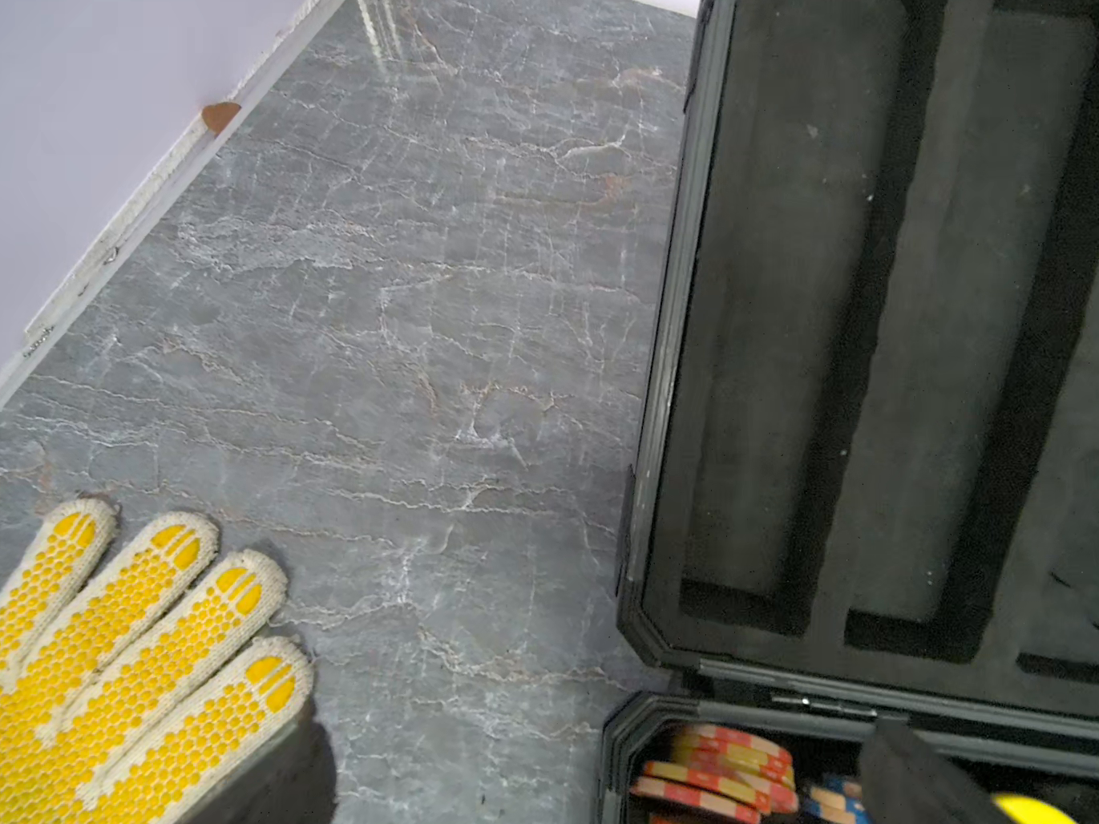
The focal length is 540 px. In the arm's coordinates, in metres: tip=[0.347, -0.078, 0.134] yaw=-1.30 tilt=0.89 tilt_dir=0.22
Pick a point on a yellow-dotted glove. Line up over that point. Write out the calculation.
Yellow-dotted glove: at (90, 715)
Spot straight below the gripper: (562, 731)
Offset right in the picture ≈ -0.172 m
Offset up in the picture ≈ 0.006 m
Picture right, in the arm's axes = (cos(yaw), sin(yaw)) = (cos(-1.30), sin(-1.30)) = (0.267, -0.964)
Picture up, in the arm's axes = (-sin(yaw), cos(yaw)) = (0.964, 0.267)
Move = offset right × picture right + offset up × picture up = -0.172 × (0.267, -0.964) + 0.006 × (0.964, 0.267) = (-0.040, 0.167) m
New position = tip + move = (0.347, -0.078) + (-0.040, 0.167) = (0.307, 0.089) m
Distance to move = √((-0.040)² + 0.167²) = 0.172 m
Lined up to begin with (within 0.02 m)? 0.172 ≥ 0.02, so no
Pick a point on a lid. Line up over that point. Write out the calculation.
Lid: at (1004, 471)
Spot straight below the gripper: (562, 731)
Offset right in the picture ≈ 0.125 m
Offset up in the picture ≈ 0.066 m
Picture right, in the arm's axes = (cos(yaw), sin(yaw)) = (cos(-1.30), sin(-1.30)) = (0.267, -0.964)
Picture up, in the arm's axes = (-sin(yaw), cos(yaw)) = (0.964, 0.267)
Move = offset right × picture right + offset up × picture up = 0.125 × (0.267, -0.964) + 0.066 × (0.964, 0.267) = (0.097, -0.103) m
New position = tip + move = (0.347, -0.078) + (0.097, -0.103) = (0.444, -0.181) m
Distance to move = √(0.097² + (-0.103)²) = 0.141 m
Lined up to begin with (within 0.02 m)? 0.141 ≥ 0.02, so no
